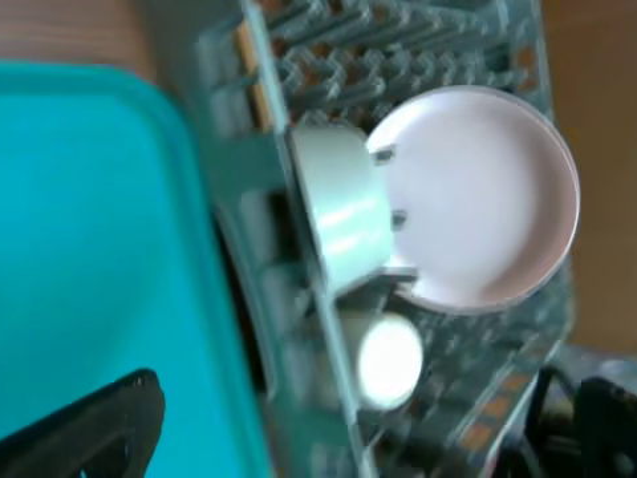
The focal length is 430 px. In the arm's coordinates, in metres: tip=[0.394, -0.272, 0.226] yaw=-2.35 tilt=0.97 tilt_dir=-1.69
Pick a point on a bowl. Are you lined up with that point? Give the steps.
Bowl: at (336, 199)
Where the gripper would land, going straight down: (65, 314)
Gap right in the image ≈ 0.104 m
Gap up in the image ≈ 0.068 m
Image right, in the arm's axes = (cos(yaw), sin(yaw)) = (cos(-2.35), sin(-2.35)) = (-0.703, -0.711)
Image up, in the arm's axes = (-sin(yaw), cos(yaw)) = (0.711, -0.703)
Move = gap right × image right + gap up × image up = 0.104 × (-0.703, -0.711) + 0.068 × (0.711, -0.703) = (-0.025, -0.122) m
Goal = tip + move = (0.394, -0.272) + (-0.025, -0.122) = (0.369, -0.394) m
Length of the move = √((-0.025)² + (-0.122)²) = 0.125 m
Lined up (within 0.02 m)? 0.125 ≥ 0.02, so no
